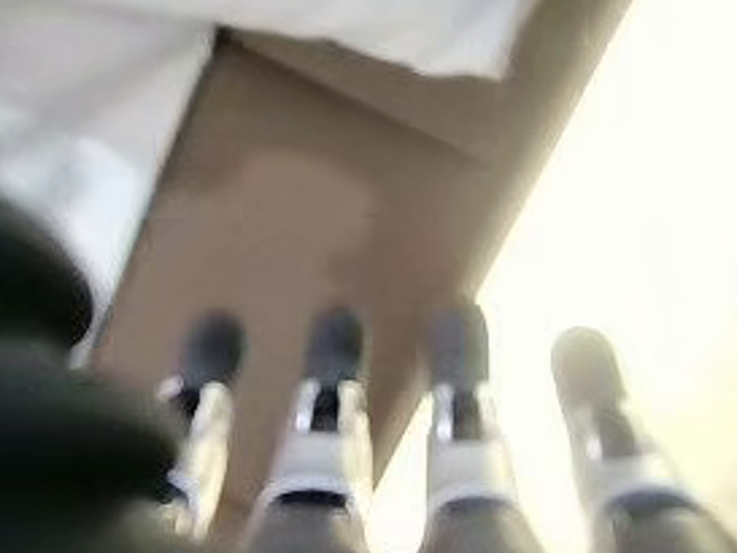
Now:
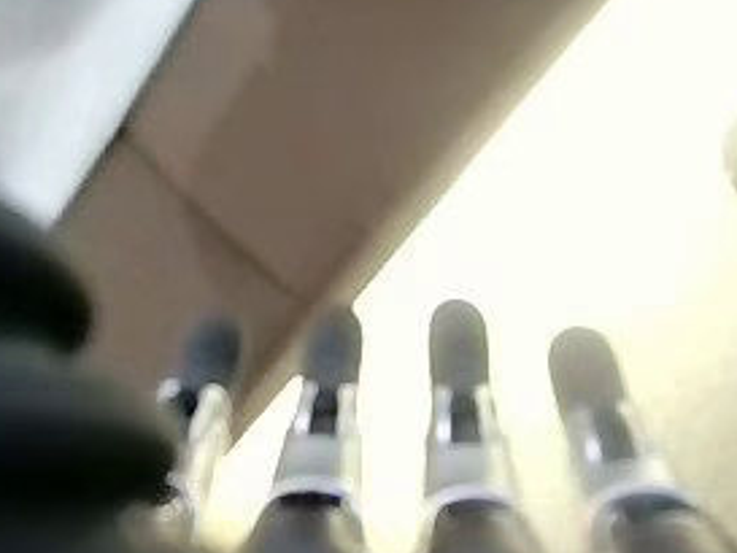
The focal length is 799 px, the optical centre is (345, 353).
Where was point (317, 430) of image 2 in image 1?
on the gripper
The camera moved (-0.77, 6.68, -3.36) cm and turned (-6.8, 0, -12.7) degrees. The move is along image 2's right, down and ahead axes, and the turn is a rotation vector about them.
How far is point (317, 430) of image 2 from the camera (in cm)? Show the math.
Match in image 1: it moves with the camera, so can't triangulate
Depth ≈ 16.0 cm
